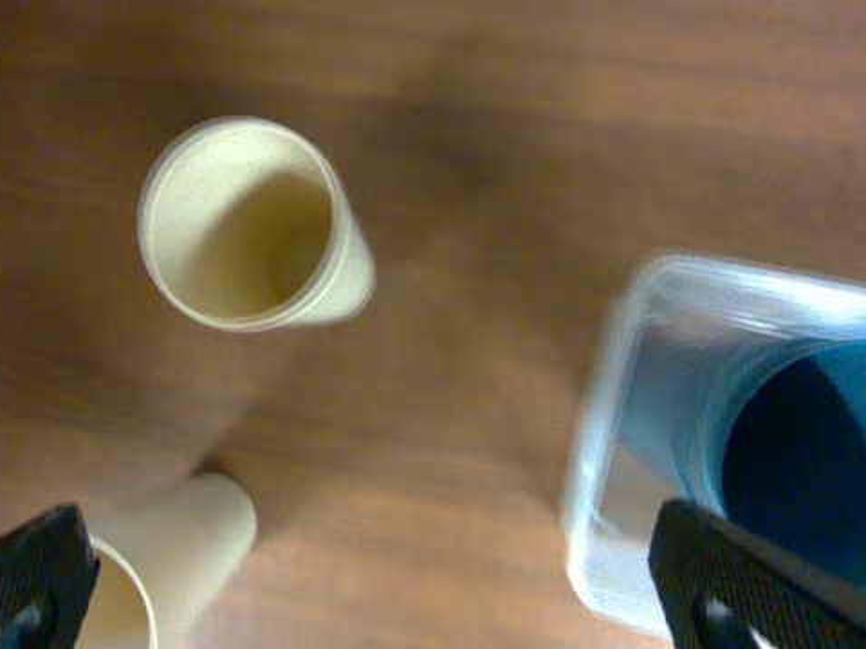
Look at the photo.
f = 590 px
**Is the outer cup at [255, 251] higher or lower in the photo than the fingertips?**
higher

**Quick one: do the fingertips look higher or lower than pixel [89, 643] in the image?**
higher

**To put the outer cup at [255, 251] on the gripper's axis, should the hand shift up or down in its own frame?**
down

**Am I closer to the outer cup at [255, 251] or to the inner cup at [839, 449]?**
the inner cup

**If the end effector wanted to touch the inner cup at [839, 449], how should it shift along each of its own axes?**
right 7.6 inches, down 3.2 inches, forward 4.9 inches

